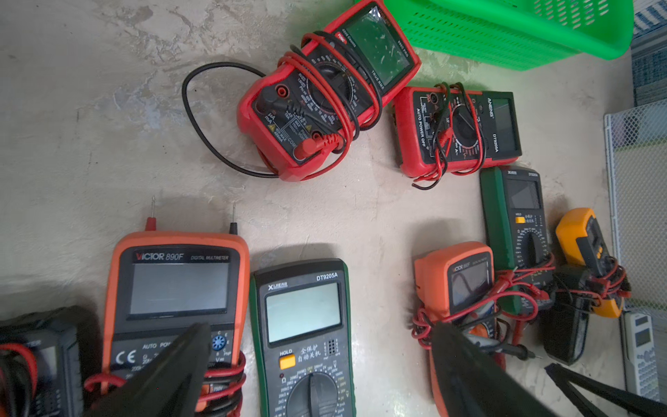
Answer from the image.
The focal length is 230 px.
- Which one is more distant from the lens: point (62, 327) or point (571, 46)? Format: JSON
- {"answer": "point (571, 46)"}
- Looking at this photo, would you say point (593, 25) is nearer to the camera than point (317, 154)? Format: JSON
- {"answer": false}
- Out of point (206, 140) and point (476, 378), which is closer in? Format: JSON
- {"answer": "point (476, 378)"}
